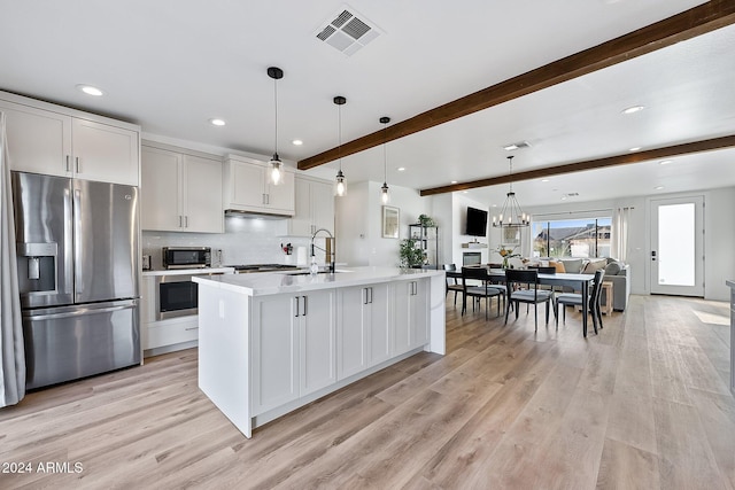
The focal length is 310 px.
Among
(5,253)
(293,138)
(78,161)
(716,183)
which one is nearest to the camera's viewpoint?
(5,253)

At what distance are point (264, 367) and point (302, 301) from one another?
1.60ft

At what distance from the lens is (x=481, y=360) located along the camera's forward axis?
10.6ft

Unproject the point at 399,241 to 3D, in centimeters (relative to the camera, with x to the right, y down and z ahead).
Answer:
(72, -8, 706)

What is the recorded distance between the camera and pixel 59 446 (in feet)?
6.13

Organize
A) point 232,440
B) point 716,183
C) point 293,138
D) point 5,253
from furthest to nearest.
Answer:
1. point 716,183
2. point 293,138
3. point 5,253
4. point 232,440

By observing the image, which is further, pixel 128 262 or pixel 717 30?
pixel 128 262

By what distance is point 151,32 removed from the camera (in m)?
2.00

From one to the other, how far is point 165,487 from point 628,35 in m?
3.79

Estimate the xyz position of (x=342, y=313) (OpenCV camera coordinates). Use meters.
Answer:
(-0.20, 0.56, 2.51)

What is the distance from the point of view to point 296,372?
7.22 ft

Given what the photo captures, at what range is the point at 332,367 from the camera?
2436mm

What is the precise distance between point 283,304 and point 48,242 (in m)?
2.25

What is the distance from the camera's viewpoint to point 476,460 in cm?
173

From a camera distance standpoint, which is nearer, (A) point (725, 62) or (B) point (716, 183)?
(A) point (725, 62)

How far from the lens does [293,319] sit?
2.17 m

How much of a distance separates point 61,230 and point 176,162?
1445mm

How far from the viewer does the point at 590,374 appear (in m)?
2.88

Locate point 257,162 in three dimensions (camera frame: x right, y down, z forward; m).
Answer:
(-1.54, -1.16, 4.36)

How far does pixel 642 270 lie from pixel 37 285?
1139 centimetres

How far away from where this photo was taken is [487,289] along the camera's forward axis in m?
5.18

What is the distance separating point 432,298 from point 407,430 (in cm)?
163
